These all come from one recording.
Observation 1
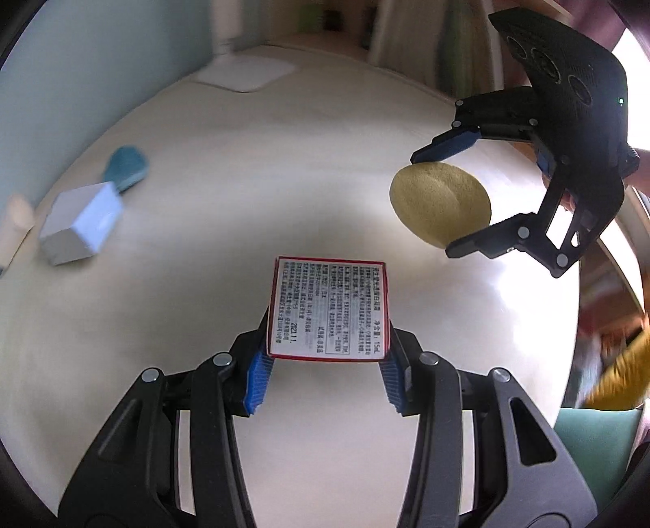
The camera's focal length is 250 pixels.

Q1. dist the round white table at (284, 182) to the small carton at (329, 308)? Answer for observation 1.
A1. 16.5 cm

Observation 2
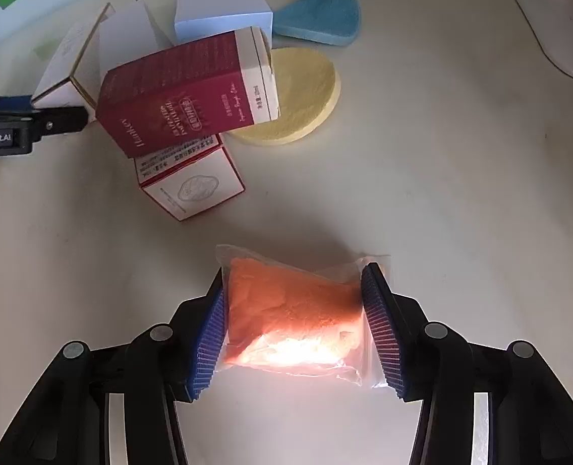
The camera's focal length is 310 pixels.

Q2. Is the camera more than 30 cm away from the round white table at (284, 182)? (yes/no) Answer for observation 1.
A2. no

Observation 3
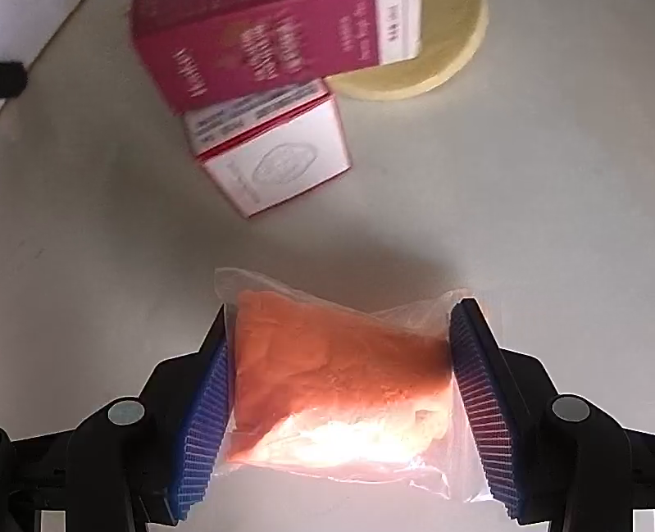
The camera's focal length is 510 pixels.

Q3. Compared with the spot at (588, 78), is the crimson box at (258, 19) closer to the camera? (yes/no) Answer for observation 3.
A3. yes

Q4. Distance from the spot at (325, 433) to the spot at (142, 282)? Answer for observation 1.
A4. 18.6 cm

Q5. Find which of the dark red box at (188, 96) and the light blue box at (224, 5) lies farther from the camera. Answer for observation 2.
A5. the light blue box

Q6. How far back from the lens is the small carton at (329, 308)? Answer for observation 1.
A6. 9.3 cm

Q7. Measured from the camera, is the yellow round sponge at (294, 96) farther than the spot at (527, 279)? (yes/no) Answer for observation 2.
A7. yes

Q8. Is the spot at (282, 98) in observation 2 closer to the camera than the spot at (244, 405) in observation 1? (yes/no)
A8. no

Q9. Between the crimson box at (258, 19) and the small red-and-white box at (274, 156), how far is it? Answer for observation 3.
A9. 4.2 cm

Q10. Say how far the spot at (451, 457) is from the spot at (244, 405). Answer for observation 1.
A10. 6.1 cm

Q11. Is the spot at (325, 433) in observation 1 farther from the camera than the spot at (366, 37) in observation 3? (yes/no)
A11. yes

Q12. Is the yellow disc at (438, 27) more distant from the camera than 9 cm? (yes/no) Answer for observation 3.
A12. yes

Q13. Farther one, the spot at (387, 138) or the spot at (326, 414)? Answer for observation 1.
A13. the spot at (387, 138)

